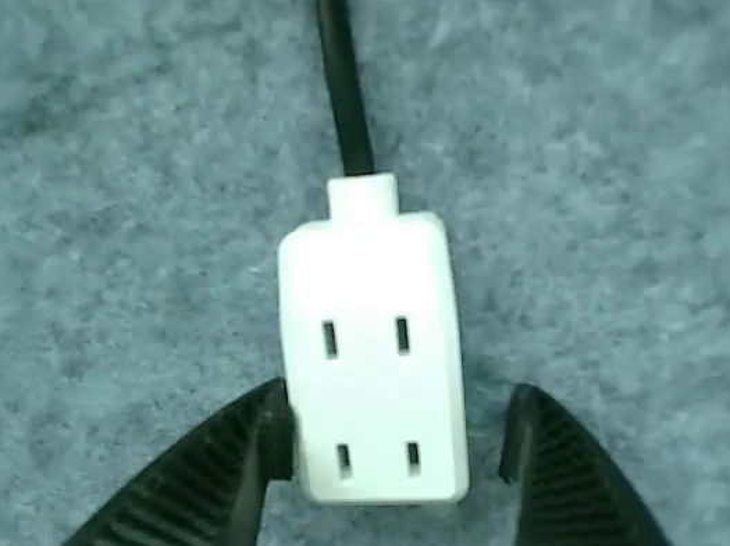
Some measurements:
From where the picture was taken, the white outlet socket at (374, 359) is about 10 centimeters away.
